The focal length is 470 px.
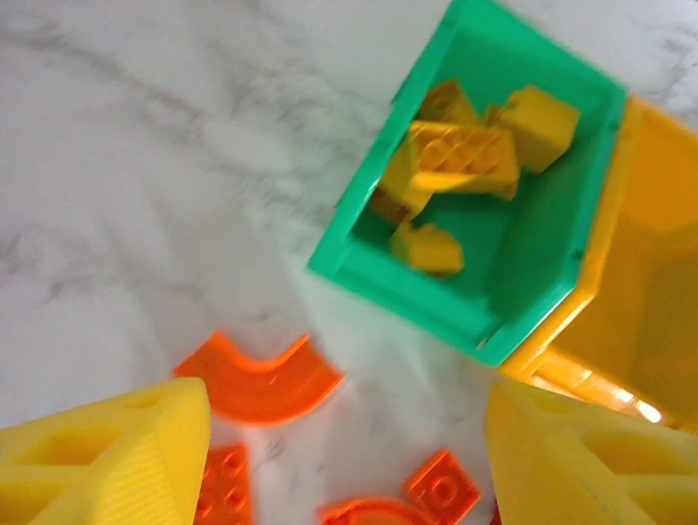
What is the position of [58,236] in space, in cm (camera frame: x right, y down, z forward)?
(-15.4, -1.4, 24.3)

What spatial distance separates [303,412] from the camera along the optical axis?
237 millimetres

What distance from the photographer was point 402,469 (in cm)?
26.1

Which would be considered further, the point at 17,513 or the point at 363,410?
the point at 363,410

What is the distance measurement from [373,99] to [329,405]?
0.20 meters

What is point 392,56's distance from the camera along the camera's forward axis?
336 millimetres

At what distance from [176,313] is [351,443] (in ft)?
0.39

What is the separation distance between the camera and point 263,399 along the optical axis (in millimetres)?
237

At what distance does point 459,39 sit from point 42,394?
0.30m

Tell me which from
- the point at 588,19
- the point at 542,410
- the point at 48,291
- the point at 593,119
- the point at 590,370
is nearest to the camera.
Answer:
the point at 542,410

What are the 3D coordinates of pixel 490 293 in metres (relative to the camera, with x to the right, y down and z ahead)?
(0.088, 0.019, 0.291)

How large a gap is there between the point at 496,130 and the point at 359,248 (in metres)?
0.11

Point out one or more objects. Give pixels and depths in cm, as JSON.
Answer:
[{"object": "green bin", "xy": [357, 256], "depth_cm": 24.1}, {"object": "yellow legos", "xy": [465, 160], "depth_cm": 26.0}, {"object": "yellow-orange bin", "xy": [666, 273], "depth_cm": 33.5}]

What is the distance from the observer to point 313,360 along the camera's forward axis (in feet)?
0.83

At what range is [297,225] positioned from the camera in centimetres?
28.2

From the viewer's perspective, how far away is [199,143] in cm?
27.8

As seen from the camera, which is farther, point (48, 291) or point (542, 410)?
point (48, 291)

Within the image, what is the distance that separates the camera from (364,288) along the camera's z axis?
248 millimetres
